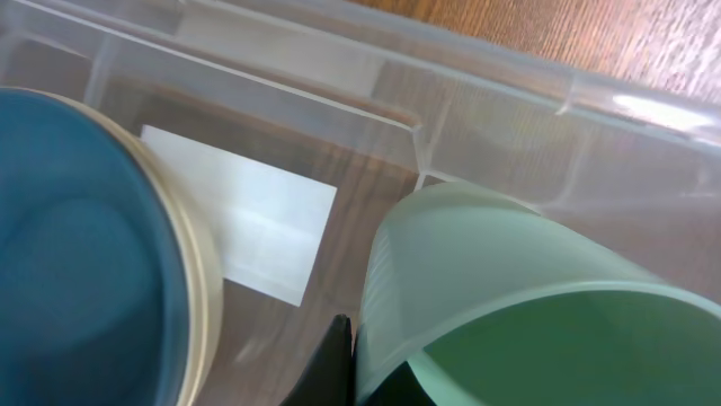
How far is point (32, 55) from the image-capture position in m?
0.23

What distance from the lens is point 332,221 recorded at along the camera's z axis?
20.6 cm

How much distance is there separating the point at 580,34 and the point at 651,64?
3.7 cm

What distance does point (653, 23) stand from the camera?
17.9 centimetres

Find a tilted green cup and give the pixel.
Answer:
(507,305)

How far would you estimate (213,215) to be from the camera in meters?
0.21

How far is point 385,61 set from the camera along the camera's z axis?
20.0 cm

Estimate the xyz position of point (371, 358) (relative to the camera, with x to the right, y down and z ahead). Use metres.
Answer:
(0.002, 0.030, 0.070)

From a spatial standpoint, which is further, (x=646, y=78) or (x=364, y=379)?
(x=646, y=78)

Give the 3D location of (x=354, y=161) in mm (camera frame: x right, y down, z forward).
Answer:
(-4, -23, 204)

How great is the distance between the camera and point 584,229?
187 mm

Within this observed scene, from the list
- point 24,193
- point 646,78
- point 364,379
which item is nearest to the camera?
point 364,379

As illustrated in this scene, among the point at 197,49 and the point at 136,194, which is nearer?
the point at 136,194

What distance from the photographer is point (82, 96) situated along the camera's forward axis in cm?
23.0

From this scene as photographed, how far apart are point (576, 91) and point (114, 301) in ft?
0.88

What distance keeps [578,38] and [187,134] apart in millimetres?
222

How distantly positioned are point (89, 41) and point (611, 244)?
1.070 ft

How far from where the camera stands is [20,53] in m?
0.24
